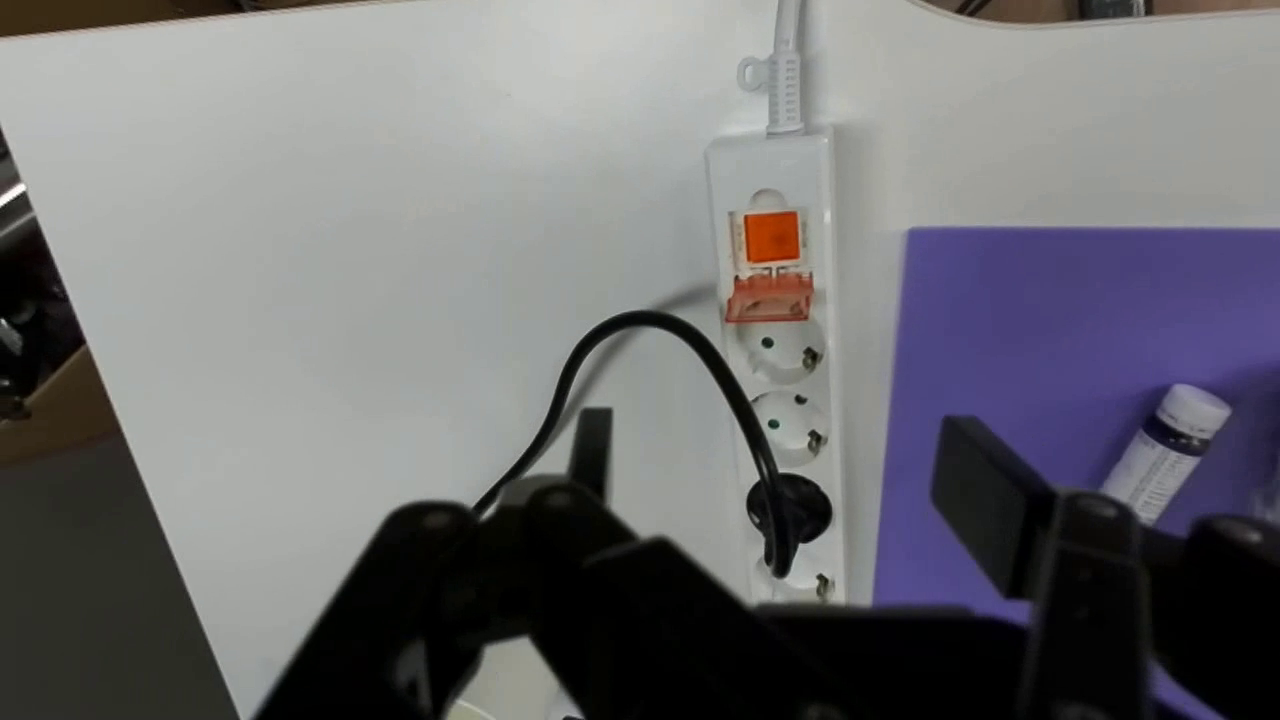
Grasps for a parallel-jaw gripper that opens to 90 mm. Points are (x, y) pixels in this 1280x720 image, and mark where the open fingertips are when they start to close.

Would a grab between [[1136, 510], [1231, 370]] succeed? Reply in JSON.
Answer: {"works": true}

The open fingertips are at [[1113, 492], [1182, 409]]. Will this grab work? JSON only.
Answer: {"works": false, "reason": "finger_hits_object"}

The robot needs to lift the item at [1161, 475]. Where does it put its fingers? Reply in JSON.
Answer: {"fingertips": [[1099, 507], [1223, 353]]}

